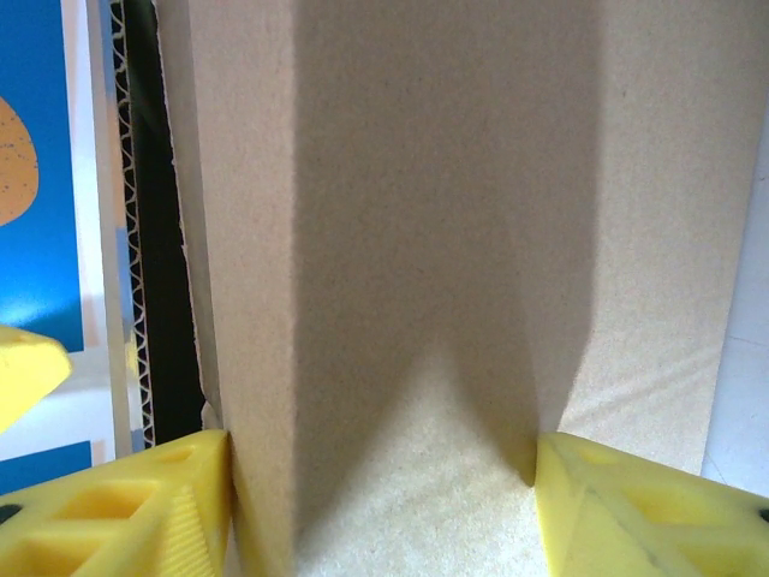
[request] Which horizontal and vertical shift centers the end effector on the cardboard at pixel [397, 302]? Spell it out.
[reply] Right: zero centimetres and up: four centimetres.
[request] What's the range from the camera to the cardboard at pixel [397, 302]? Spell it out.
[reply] Seven centimetres.
